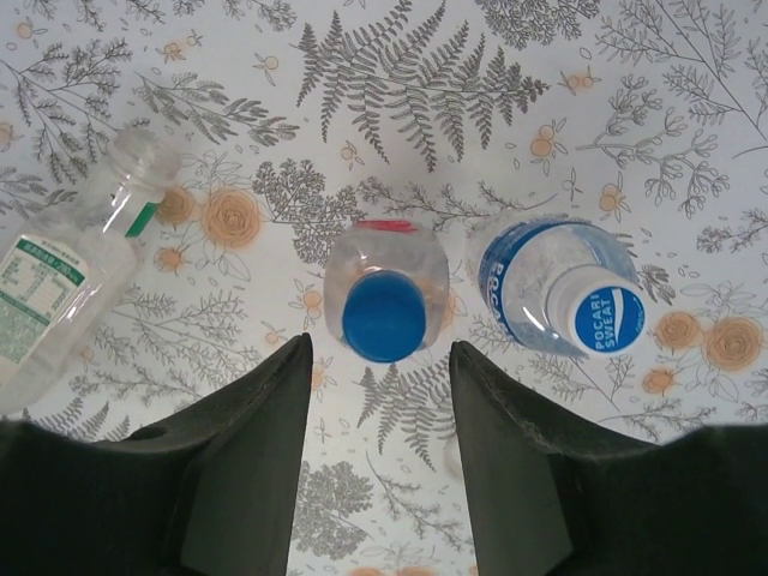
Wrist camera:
Subtracting the camera distance of the slim bottle at 73,257 from that of the blue cap at 385,311, is the result positive or negative?
Answer:
negative
If you reflected this image in a mirror held along its side edge, would the reflection show the blue cap at 385,311 to the right or left of the white cap at 595,309?
Answer:
right
Turn the photo upside down with a half-turn. Is the blue cap at 385,311 then to the left or right of the white cap at 595,309?
Answer:
right
A robot reported the slim bottle at 73,257 as the less distant object compared with the blue cap at 385,311. Was that report accurate?
Answer:
no
